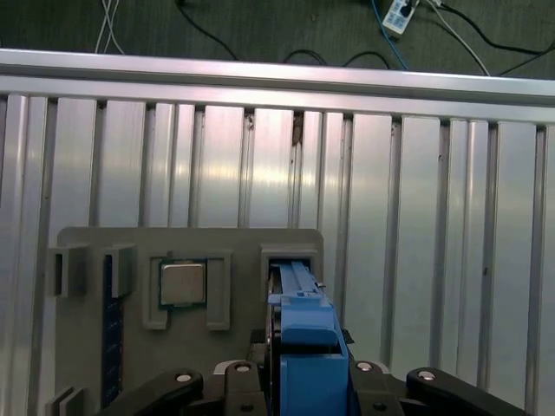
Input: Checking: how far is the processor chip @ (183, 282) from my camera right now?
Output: The depth is 25.7 cm.
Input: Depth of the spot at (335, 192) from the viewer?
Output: Depth: 27.8 cm.
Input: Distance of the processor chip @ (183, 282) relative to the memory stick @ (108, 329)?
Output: approx 6.2 cm
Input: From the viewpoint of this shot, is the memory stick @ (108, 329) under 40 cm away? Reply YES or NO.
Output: YES.
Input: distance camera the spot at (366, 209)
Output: The spot at (366, 209) sits about 27.8 cm away.
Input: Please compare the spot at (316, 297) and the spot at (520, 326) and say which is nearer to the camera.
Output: The spot at (316, 297).
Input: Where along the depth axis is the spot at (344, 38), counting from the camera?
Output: Depth: 112.7 cm.
